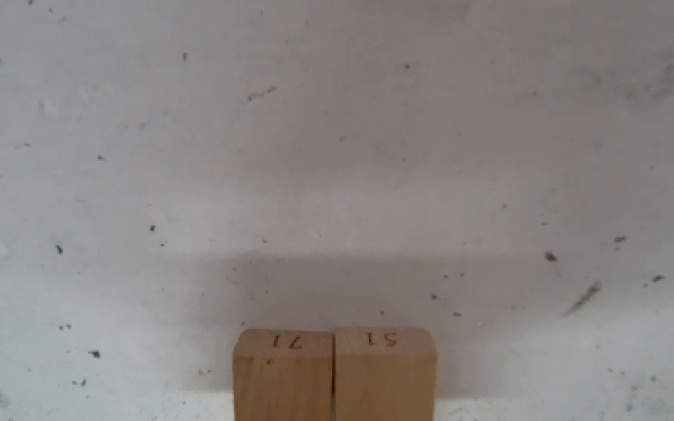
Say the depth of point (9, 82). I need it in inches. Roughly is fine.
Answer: about 4 inches
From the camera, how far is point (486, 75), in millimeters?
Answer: about 110 millimeters
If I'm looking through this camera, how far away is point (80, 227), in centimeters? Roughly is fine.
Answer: about 12 centimeters
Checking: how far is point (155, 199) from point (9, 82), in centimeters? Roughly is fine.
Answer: about 4 centimeters
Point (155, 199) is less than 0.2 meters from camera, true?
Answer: yes
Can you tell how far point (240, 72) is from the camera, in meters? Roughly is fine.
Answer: about 0.11 meters
